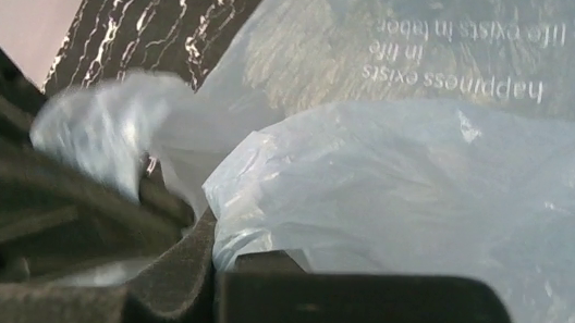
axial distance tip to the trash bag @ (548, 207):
36 millimetres
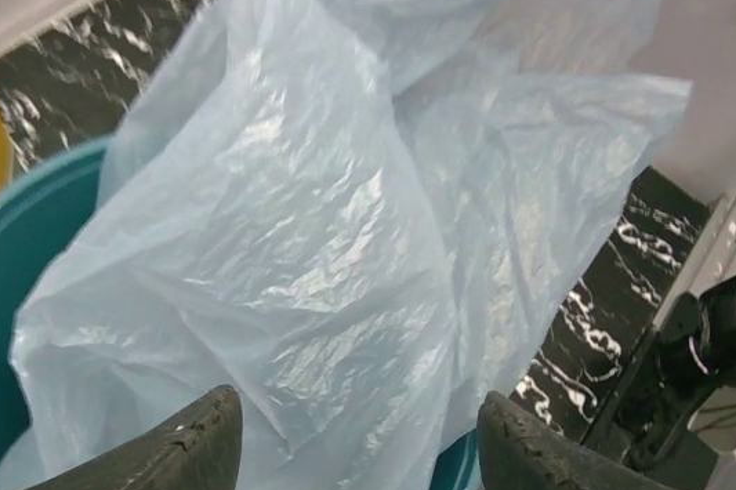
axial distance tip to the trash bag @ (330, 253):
58 millimetres
